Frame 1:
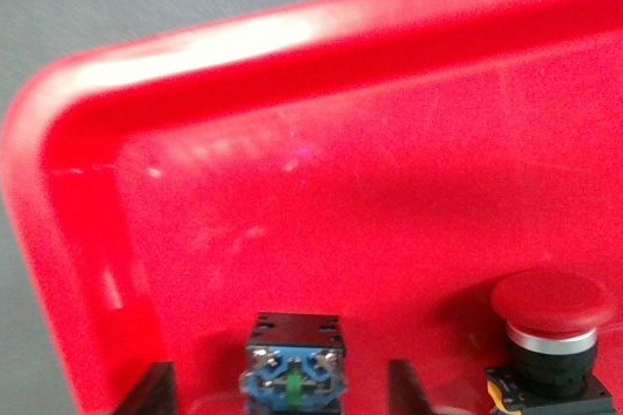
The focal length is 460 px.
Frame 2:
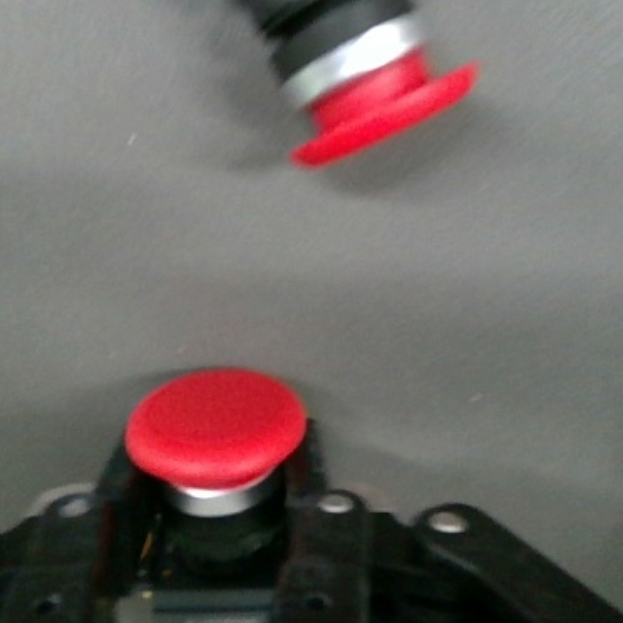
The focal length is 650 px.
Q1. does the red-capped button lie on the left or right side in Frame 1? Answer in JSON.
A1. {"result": "right"}

